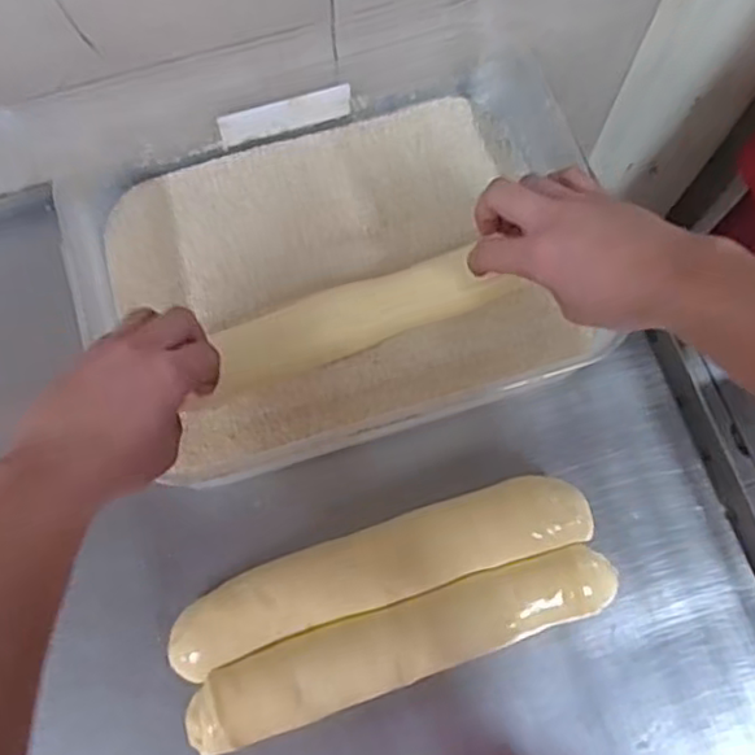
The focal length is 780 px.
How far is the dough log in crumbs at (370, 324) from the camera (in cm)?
60.4
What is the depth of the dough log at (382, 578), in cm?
55.5
